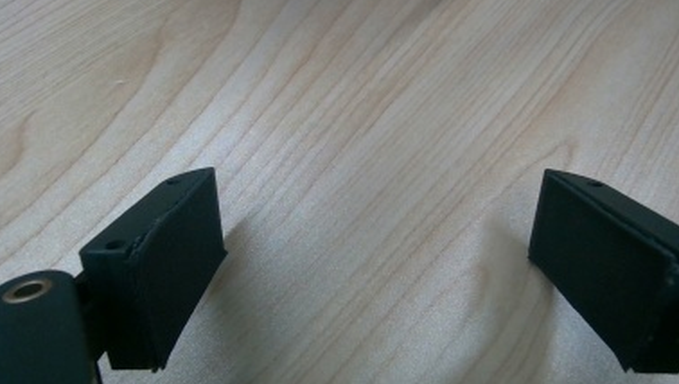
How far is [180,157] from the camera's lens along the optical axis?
0.374 feet

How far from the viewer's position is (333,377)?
0.089m

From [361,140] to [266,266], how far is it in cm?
4.5

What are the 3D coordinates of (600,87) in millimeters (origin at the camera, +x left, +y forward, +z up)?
(-84, 123, 34)

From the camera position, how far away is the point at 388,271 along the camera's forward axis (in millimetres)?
99

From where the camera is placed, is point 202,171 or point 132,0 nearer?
point 202,171

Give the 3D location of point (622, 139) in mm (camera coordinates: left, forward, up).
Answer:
(-85, 115, 16)

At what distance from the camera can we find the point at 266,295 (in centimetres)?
9.7

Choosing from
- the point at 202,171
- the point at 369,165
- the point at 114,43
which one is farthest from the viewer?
the point at 114,43

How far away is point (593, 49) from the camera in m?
0.130

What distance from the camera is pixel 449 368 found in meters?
0.089

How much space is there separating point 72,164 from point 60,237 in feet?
0.075

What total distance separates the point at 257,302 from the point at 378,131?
5.9 cm

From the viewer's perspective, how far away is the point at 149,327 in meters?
0.066

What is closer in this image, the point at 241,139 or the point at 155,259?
the point at 155,259

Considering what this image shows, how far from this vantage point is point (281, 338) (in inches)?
3.65

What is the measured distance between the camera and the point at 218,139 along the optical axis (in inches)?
4.59

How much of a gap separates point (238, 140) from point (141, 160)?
0.094 feet

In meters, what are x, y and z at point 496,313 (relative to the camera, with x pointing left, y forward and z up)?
(-0.038, 0.094, -0.029)

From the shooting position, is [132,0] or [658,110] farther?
[132,0]

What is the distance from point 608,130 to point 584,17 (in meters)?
0.049

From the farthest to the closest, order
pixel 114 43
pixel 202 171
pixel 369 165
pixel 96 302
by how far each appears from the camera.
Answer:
pixel 114 43 → pixel 369 165 → pixel 202 171 → pixel 96 302

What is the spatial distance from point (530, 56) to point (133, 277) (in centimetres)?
13.2
